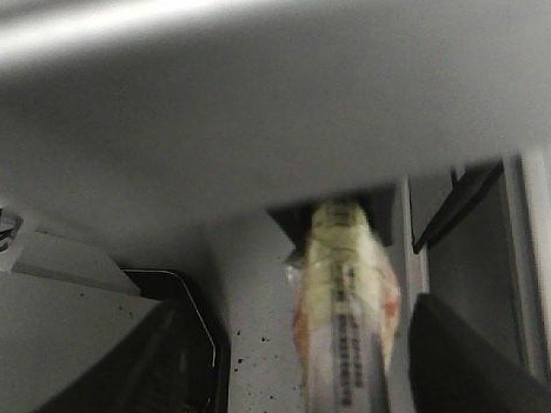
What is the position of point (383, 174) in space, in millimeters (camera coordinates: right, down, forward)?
(14, -4, 72)

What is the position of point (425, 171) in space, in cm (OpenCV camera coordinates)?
(1.9, -0.4, 7.0)

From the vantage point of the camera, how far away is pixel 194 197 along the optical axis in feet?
0.25

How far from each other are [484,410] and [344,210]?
0.07m

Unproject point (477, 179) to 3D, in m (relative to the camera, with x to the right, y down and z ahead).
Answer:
(0.174, -0.023, 0.490)

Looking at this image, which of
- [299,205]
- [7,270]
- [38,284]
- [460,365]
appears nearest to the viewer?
[460,365]

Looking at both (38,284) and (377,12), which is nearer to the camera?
(377,12)

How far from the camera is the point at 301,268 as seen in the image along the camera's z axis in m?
0.14

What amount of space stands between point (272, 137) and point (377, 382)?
5.9 centimetres

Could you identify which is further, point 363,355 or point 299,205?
point 299,205

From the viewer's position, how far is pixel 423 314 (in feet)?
0.35

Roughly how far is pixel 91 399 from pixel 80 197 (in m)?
0.03

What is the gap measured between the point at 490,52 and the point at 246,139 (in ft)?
0.09

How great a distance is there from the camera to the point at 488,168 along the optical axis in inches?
18.40

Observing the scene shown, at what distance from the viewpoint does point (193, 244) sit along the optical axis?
3.808ft

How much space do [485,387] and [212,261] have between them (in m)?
1.08

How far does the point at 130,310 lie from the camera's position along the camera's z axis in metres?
0.80

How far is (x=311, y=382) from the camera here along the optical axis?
0.10 meters

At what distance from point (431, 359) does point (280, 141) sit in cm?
5.7

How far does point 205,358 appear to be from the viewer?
0.97 m

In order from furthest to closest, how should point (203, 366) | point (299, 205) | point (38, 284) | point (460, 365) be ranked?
point (203, 366) → point (38, 284) → point (299, 205) → point (460, 365)

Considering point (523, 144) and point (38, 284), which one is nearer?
point (523, 144)

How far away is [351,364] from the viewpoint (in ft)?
0.34
